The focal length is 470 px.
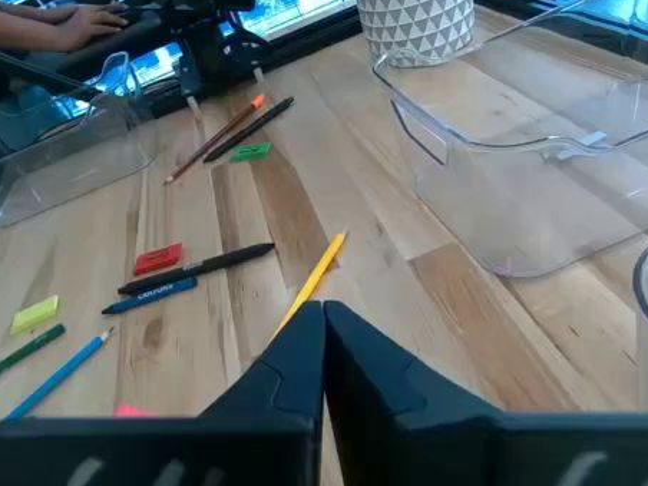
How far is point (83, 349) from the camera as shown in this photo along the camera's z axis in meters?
0.36

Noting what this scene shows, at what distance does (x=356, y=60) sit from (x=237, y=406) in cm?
64.6

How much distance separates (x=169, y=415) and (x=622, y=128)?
405 mm

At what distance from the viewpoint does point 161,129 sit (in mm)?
664

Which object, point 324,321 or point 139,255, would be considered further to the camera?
point 139,255

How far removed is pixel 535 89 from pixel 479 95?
51 millimetres

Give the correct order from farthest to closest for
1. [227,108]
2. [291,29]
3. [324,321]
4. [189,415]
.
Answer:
[291,29] → [227,108] → [189,415] → [324,321]

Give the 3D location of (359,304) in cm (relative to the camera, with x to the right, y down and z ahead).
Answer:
(2.3, 4.3, 32.7)

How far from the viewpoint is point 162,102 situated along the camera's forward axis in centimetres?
69.7

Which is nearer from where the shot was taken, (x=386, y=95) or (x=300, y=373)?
(x=300, y=373)

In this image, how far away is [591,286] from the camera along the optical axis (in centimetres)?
29.2

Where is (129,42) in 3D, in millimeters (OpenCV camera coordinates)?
(-418, -431, 958)

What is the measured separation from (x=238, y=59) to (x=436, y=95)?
320 mm

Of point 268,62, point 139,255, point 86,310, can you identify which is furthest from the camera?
point 268,62

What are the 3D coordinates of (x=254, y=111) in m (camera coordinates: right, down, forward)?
(-0.094, -0.176, 0.615)

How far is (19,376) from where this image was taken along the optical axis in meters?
0.36

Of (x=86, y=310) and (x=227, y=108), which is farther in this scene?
(x=227, y=108)

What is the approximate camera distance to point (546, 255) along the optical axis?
0.32m

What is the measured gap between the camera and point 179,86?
701 mm

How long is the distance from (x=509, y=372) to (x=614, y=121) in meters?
0.25

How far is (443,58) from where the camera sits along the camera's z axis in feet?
1.88

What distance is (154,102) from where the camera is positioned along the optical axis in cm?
69.7

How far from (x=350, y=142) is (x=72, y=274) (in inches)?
12.42
